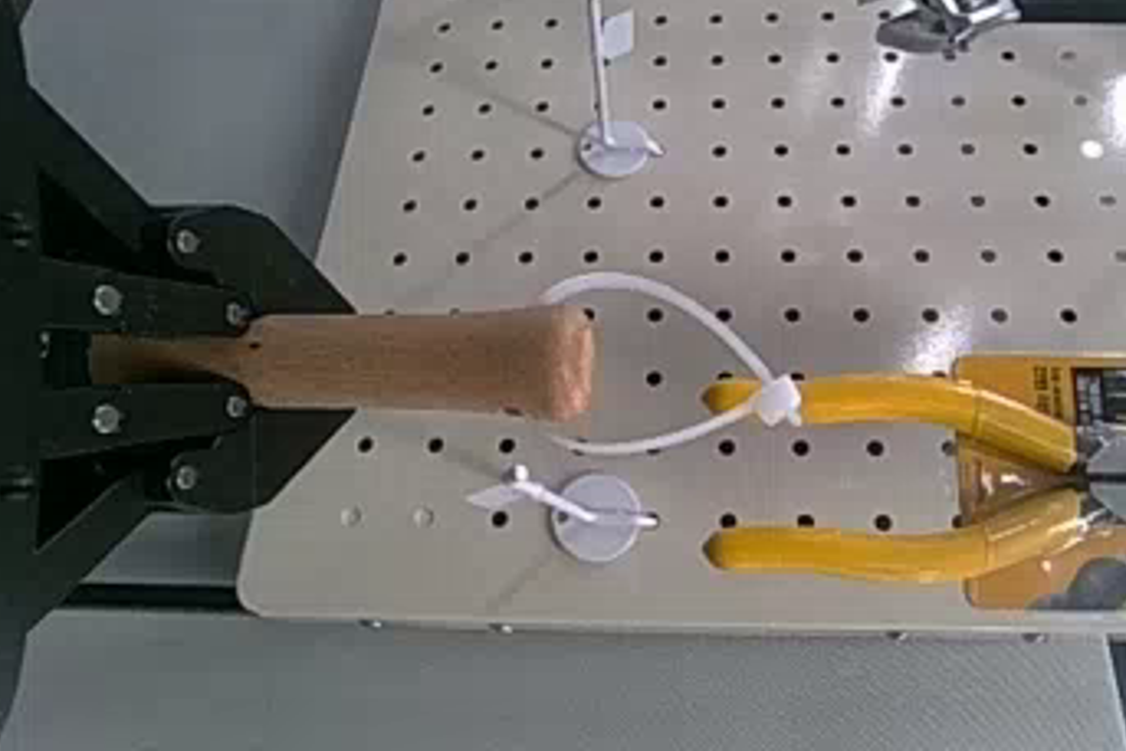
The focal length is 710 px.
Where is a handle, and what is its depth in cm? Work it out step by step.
Position in the image: (953, 555)
Edge pixels: (722, 569), (1080, 526)
Span in the image = √((1080 − 722)² + (569 − 526)²) = 361 px
Physical span ≈ 9.3 cm
Depth = focal length × physical span / span in the image = 710 × 9.3 / 361 = 18.3 cm
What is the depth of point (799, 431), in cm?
28.0
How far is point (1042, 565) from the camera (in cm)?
18.4
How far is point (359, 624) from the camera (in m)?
0.291
